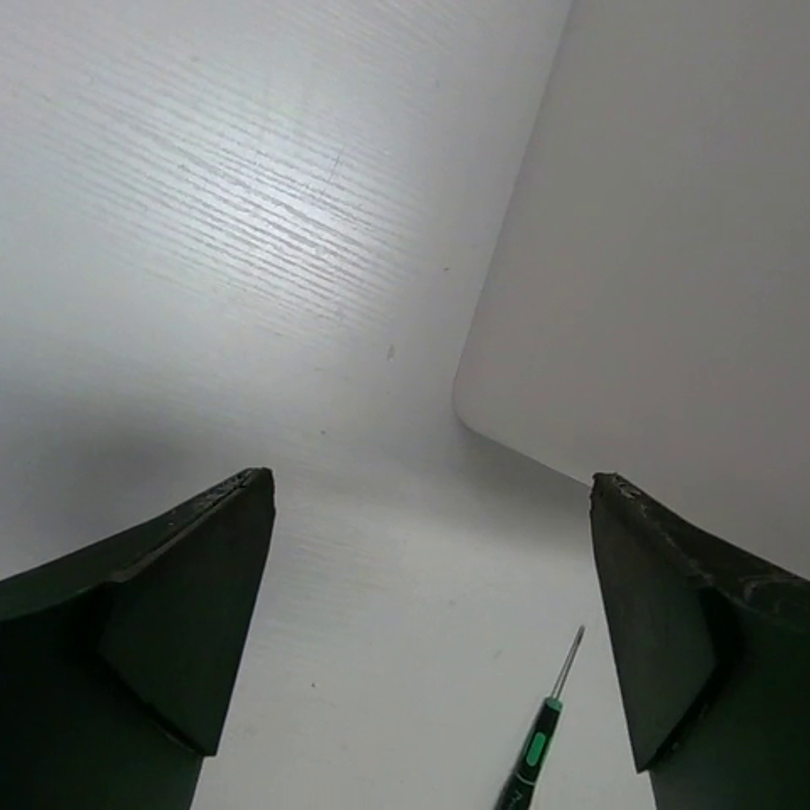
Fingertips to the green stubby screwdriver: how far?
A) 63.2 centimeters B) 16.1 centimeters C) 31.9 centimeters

C)

